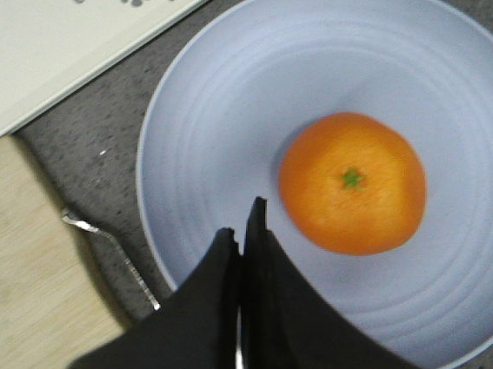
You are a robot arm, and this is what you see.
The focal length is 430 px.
The orange is roughly 7 cm across.
